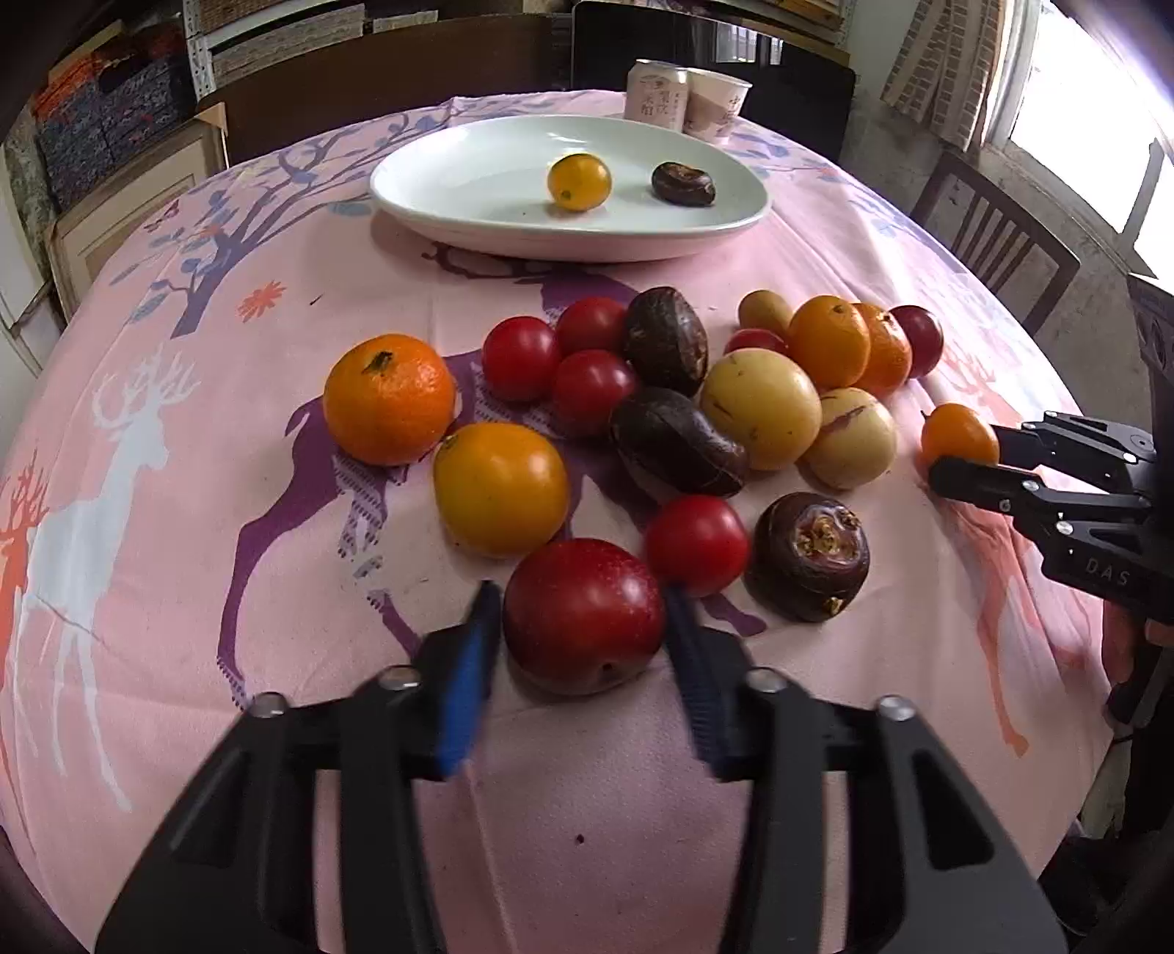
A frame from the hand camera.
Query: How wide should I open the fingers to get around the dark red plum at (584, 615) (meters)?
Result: 0.037 meters
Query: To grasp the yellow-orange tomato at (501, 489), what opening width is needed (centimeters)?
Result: 3.7 centimeters
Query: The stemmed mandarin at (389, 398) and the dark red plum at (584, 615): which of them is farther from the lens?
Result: The stemmed mandarin
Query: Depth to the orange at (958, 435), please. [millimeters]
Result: 140 millimeters
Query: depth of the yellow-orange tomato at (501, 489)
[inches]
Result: 4.4 inches
